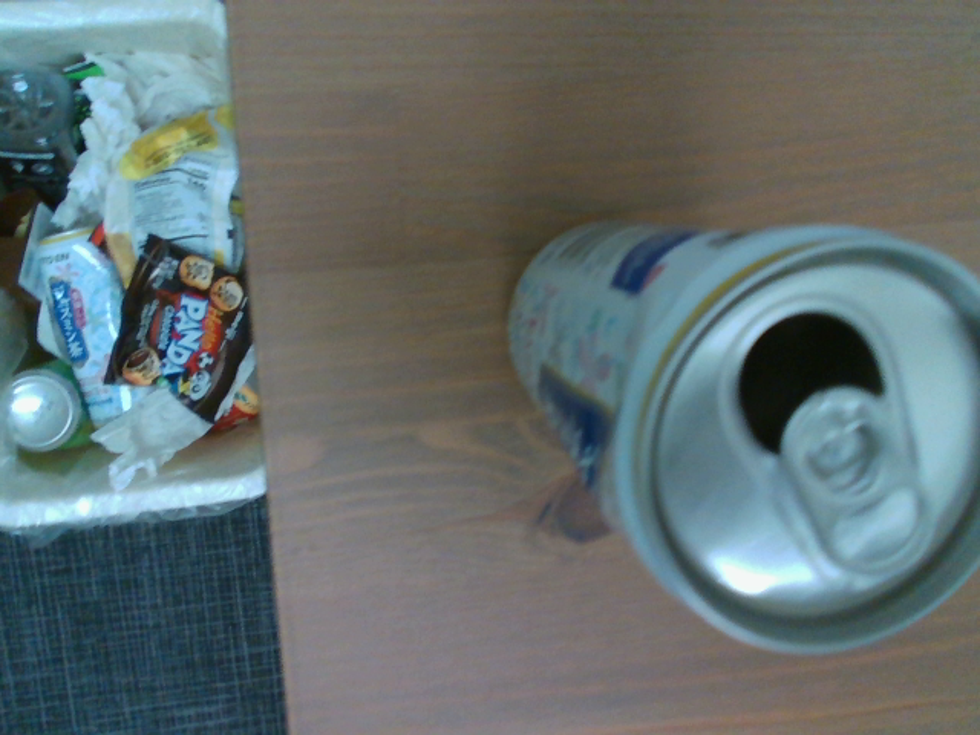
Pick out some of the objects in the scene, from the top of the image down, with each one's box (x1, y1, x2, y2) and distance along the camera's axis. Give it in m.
- clear plastic bottle: [0, 67, 77, 208]; 0.652 m
- yellow white plastic wrapper: [104, 106, 242, 285]; 0.626 m
- open aluminum can: [510, 222, 980, 654]; 0.129 m
- brown panda snack wrapper: [106, 236, 251, 423]; 0.659 m
- crumpled white tissue: [92, 387, 211, 492]; 0.658 m

